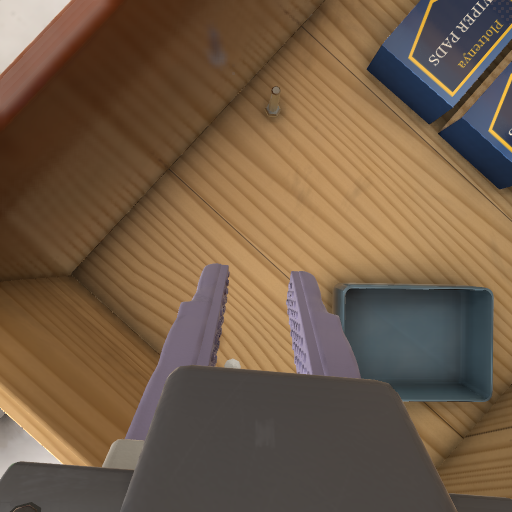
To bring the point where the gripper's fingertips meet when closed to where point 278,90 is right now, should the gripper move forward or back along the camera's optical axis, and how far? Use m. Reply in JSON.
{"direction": "forward", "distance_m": 0.208}

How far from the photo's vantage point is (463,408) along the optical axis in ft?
1.415

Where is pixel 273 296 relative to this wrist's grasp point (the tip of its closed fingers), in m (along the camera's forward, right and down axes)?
(0.258, 0.019, 0.034)

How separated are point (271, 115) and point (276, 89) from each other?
0.155 ft

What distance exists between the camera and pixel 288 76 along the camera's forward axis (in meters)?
0.429

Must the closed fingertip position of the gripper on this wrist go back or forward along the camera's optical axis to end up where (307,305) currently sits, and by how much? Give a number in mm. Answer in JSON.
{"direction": "back", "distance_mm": 33}

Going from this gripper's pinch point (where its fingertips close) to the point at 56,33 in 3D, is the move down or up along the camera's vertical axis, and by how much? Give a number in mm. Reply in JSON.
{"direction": "up", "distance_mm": 126}

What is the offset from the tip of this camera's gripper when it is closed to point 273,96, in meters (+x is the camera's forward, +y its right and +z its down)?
(0.214, 0.017, -0.180)

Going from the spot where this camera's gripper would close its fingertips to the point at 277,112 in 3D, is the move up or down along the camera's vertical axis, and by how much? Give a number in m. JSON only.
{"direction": "up", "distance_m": 0.179}

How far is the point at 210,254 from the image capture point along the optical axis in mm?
425

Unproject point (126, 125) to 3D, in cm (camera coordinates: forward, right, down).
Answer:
(28.4, -10.1, -10.2)

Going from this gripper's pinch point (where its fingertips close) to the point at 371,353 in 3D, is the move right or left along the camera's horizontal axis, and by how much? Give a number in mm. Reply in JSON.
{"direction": "right", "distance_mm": 134}

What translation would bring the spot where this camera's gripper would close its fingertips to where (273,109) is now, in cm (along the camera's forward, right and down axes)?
(24.5, 1.9, -17.9)

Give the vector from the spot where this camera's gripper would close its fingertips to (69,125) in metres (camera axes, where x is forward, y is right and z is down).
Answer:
(0.062, -0.119, -0.095)

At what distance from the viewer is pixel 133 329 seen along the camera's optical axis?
422mm

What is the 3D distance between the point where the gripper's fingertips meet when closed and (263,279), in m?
0.259

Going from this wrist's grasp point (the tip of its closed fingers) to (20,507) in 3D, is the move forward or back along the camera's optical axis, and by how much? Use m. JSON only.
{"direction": "back", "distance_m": 0.118}

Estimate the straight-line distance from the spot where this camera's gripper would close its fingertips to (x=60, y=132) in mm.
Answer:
164
